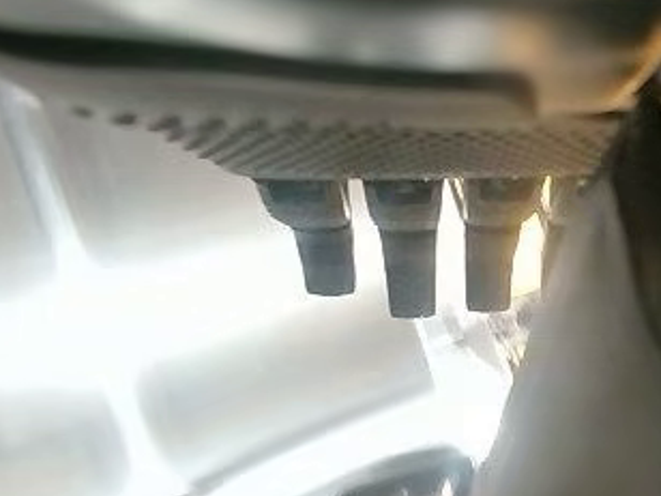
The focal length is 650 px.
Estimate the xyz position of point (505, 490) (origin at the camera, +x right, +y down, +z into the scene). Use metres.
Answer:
(0.017, 0.025, 0.063)

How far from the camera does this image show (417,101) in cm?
6.6

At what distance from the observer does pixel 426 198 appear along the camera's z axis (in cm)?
12.8

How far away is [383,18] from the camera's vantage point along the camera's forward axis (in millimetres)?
57

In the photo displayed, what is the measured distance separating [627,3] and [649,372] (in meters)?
0.03

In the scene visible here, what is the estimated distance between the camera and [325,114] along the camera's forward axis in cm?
7.4

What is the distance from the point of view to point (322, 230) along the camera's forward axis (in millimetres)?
164

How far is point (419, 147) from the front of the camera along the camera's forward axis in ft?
0.26

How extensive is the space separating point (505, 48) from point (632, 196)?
1.6 cm

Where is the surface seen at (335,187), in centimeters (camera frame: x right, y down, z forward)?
(0.1, -1.2, 14.4)

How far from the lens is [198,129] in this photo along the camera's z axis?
0.08 meters

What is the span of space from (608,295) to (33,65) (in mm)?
55

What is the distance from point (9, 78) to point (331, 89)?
2.9cm

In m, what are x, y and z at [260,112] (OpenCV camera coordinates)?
(-0.007, -0.013, 0.075)

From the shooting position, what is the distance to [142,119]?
3.12 inches

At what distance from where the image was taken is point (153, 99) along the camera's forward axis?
0.240 ft

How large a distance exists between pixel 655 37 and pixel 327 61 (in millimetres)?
28

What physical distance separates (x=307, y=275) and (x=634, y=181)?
0.14 m
